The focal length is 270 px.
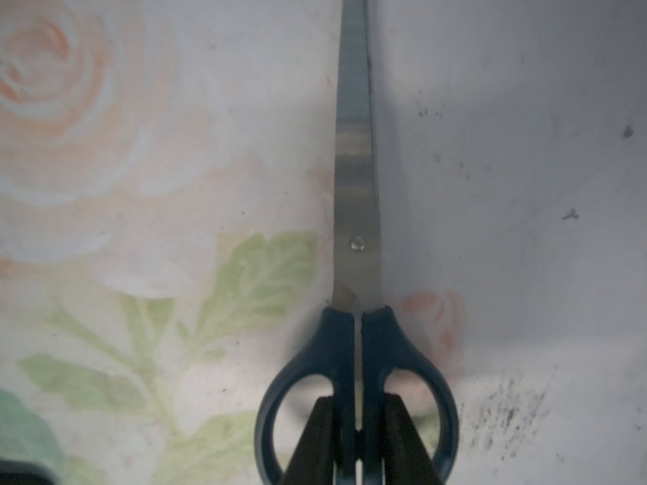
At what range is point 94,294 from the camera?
0.106m

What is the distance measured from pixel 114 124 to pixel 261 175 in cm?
4.8

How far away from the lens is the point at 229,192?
0.097 meters

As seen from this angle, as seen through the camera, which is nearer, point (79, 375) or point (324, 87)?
point (324, 87)

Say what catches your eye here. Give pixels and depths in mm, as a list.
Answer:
- dark blue scissors [357, 188]: 89 mm

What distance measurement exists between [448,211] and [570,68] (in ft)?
0.190

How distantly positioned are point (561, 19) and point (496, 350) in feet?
0.354

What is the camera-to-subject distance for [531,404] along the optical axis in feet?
0.333

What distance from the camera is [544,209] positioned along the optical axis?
90 mm

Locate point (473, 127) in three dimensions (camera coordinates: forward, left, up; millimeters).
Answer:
(88, -51, 36)

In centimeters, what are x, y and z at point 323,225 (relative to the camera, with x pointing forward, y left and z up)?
(9.7, -0.1, 0.5)

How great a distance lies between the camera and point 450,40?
0.278ft

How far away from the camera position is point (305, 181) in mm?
95

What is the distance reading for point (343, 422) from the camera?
7.7 cm

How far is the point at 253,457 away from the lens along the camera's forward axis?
113mm

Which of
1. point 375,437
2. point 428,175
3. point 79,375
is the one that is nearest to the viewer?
point 375,437

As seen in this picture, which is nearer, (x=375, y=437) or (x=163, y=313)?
(x=375, y=437)

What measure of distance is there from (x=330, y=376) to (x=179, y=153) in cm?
8.3
